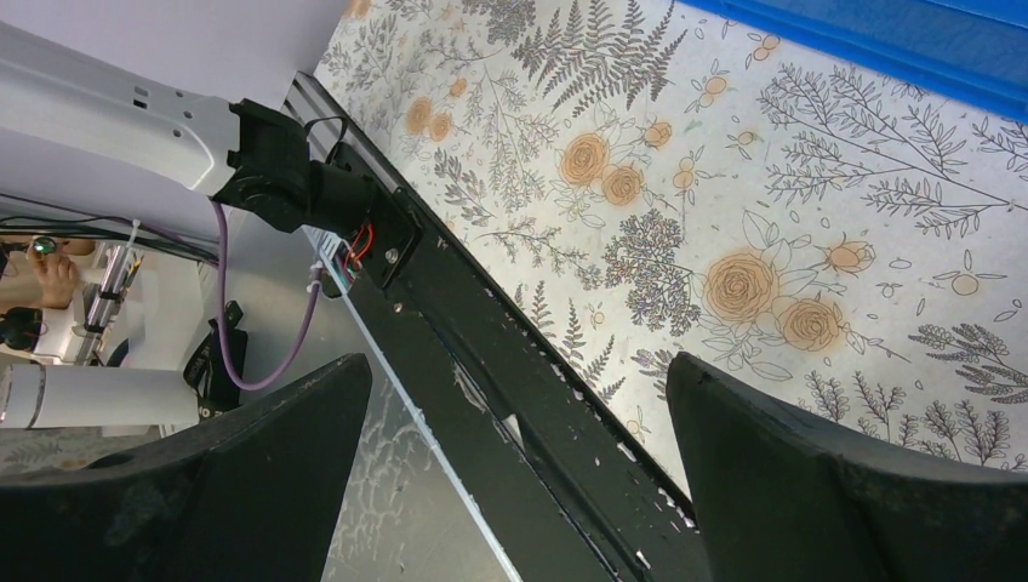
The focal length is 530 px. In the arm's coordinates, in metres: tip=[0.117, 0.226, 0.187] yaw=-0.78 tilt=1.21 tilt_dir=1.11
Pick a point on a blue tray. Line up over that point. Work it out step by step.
Blue tray: pixel (947, 45)
Where the gripper would land: (732, 385)
Error right in the picture: about 0.112 m
Error up in the picture: about 0.124 m
Picture right, in the arm's axes = (cos(yaw), sin(yaw)) = (cos(-0.78), sin(-0.78)) = (0.711, -0.703)
Picture up, in the arm's axes = (-sin(yaw), cos(yaw)) = (0.703, 0.711)
Move = error right * picture right + error up * picture up = 0.112 * (0.711, -0.703) + 0.124 * (0.703, 0.711) = (0.167, 0.009) m
Goal = tip + move = (0.117, 0.226) + (0.167, 0.009) = (0.284, 0.235) m
Length of the move = sqrt(0.167^2 + 0.009^2) = 0.167 m
Lined up before moving (within 0.02 m)? 0.167 >= 0.02, so no
